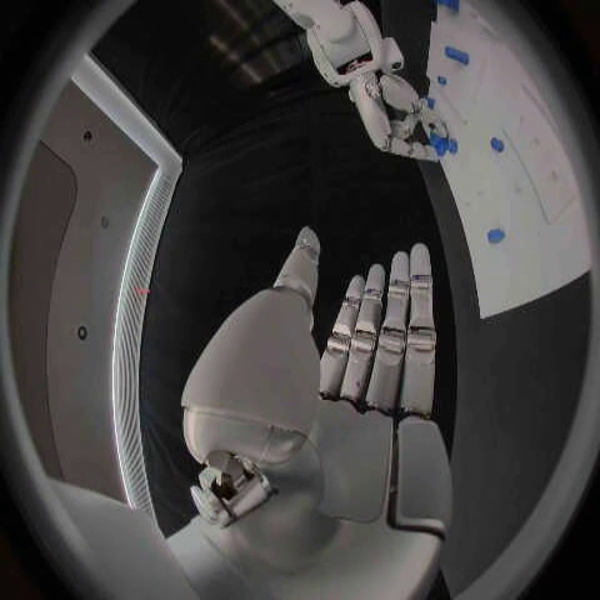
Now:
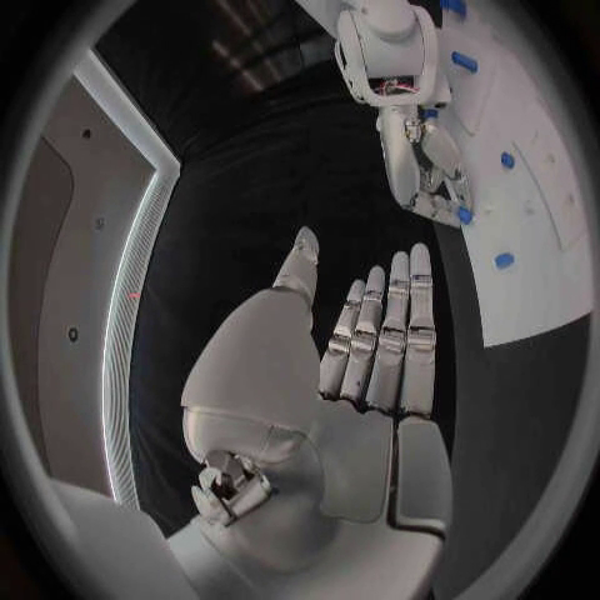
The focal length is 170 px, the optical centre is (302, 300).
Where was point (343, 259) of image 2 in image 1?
[346, 245]
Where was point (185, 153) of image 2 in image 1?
[186, 148]
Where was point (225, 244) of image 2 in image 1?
[230, 235]
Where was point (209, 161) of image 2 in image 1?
[211, 156]
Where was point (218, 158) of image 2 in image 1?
[219, 152]
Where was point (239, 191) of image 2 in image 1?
[242, 184]
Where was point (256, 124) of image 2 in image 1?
[257, 116]
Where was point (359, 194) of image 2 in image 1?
[360, 182]
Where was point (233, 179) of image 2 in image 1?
[235, 172]
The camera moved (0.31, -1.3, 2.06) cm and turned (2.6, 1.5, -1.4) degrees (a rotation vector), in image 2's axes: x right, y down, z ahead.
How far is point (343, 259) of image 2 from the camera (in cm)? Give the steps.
Match in image 1: (346, 245)
Lens distortion: too large to triangulate
Estimated depth ≈ 65.2 cm
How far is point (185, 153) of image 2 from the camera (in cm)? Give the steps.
Match in image 1: (186, 148)
Lens distortion: too large to triangulate
Estimated depth ≈ 133.5 cm
